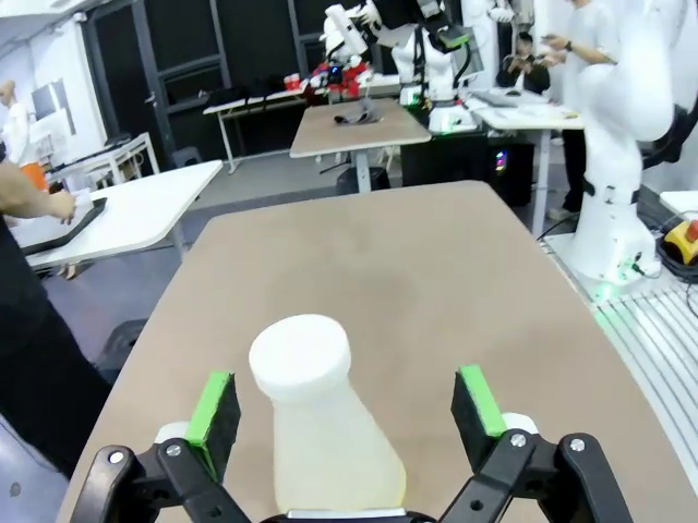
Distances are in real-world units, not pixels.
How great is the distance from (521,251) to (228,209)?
3.159 m

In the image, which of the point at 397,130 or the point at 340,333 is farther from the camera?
the point at 397,130

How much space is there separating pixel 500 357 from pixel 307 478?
25.6 cm

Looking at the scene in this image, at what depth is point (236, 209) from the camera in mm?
3354

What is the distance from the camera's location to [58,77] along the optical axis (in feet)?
12.527

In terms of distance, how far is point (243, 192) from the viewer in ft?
12.205

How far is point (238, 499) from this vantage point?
28.9 cm

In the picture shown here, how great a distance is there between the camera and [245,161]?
4.682m

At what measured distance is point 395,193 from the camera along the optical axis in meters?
0.792

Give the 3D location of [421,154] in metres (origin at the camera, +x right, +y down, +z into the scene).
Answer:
(0.365, -0.561, 1.855)

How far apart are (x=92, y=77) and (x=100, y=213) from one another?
4.872 meters

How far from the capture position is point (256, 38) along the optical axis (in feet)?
13.224

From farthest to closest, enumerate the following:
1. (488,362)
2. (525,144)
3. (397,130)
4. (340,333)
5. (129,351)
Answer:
1. (525,144)
2. (397,130)
3. (129,351)
4. (488,362)
5. (340,333)

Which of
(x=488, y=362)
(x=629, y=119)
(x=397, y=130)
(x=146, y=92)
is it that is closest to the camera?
(x=488, y=362)

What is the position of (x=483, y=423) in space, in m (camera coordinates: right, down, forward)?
(0.042, 0.047, 0.110)

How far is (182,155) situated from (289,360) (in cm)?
457.8

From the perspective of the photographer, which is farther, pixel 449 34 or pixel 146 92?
pixel 146 92

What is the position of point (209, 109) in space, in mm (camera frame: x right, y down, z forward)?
(-1487, -1730, 3874)

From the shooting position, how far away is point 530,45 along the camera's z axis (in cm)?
335.6

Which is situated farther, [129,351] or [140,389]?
[129,351]

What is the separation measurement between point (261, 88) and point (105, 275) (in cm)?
263.6

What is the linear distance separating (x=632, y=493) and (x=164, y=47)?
17.964 feet

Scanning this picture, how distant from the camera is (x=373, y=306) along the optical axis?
1.624ft
